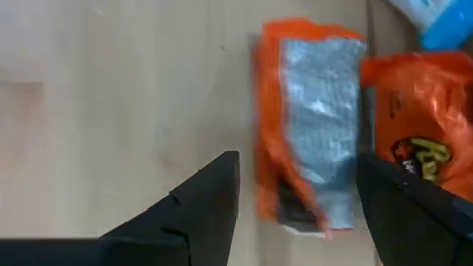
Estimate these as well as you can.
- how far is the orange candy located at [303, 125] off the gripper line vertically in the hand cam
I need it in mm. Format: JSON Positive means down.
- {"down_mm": -15}
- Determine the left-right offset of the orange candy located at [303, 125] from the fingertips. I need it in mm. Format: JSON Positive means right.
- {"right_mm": -2}
